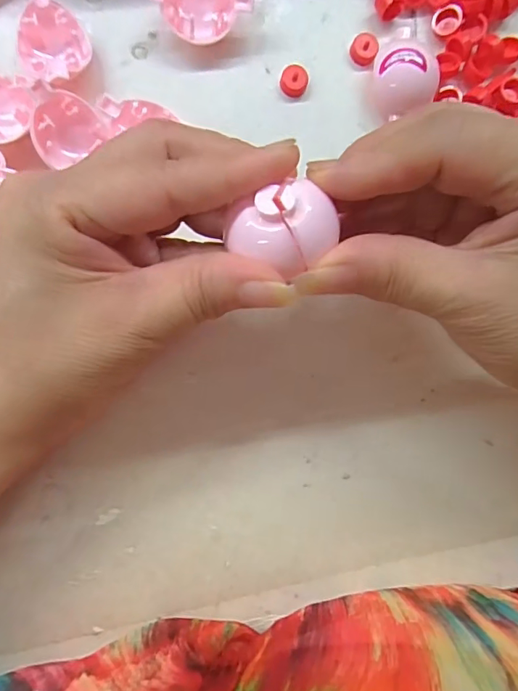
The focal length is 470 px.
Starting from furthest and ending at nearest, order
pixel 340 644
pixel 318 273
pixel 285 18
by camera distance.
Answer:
pixel 285 18, pixel 340 644, pixel 318 273

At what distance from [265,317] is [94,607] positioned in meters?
0.15

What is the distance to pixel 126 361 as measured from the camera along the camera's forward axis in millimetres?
141

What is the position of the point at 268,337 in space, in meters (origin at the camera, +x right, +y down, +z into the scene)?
(0.004, -0.004, 0.216)

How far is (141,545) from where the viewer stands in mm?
211

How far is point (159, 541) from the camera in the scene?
212 mm

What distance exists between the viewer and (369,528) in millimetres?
221

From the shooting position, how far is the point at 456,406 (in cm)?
22.5

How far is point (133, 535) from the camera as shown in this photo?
211mm

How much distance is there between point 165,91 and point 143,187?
0.349 ft

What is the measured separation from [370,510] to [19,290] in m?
0.18

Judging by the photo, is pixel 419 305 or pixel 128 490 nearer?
pixel 419 305

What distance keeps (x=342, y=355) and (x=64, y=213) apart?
0.447 ft

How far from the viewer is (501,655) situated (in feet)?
0.59

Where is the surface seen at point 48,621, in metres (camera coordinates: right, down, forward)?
(-0.093, 0.122, 0.208)

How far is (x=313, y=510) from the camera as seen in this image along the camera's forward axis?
21.9cm

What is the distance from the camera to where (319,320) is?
0.22 meters

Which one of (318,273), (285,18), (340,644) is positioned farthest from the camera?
(285,18)

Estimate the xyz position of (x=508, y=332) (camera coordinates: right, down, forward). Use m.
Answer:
(0.074, -0.004, 0.140)

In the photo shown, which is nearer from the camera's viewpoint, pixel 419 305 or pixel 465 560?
pixel 419 305

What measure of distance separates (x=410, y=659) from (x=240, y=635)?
70 mm

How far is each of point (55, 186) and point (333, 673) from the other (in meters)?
0.20

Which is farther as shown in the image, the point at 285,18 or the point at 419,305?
the point at 285,18
